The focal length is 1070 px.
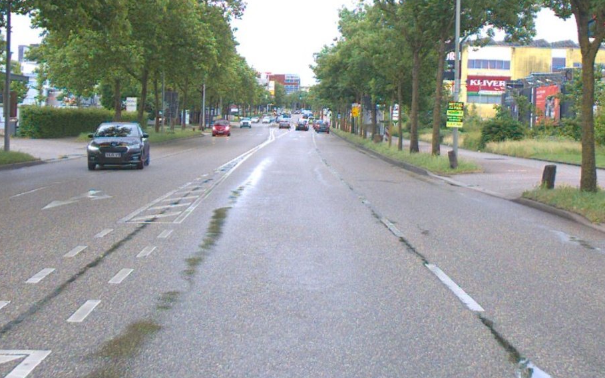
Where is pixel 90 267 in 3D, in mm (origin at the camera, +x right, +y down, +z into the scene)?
(-2182, 770, 11126)

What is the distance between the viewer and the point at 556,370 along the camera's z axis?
22.9ft

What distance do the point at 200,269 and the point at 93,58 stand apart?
49.1 metres

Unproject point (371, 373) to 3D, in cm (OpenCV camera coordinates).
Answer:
(43, 109, 674)

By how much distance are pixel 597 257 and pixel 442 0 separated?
29.3 m

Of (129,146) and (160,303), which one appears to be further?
(129,146)

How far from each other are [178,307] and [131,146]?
83.5 feet

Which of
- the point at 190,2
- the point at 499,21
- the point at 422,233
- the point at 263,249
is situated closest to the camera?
the point at 263,249

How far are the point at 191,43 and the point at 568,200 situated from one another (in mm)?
46154

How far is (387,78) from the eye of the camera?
211 feet

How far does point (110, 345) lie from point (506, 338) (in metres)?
2.86

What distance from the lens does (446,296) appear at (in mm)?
9786

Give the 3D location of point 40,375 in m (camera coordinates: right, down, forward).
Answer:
(-1.55, 1.05, 6.45)

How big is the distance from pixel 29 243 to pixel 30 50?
6344 centimetres

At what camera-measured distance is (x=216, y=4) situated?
7118 cm

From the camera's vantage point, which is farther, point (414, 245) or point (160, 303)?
point (414, 245)

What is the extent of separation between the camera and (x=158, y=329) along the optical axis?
26.2 ft

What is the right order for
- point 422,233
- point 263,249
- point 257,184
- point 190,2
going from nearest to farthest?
point 263,249 < point 422,233 < point 257,184 < point 190,2

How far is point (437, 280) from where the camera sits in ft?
35.7

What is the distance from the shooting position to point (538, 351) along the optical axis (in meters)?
7.48

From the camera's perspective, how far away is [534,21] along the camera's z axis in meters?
43.5

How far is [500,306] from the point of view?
30.8 feet

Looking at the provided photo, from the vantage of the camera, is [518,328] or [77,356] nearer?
[77,356]
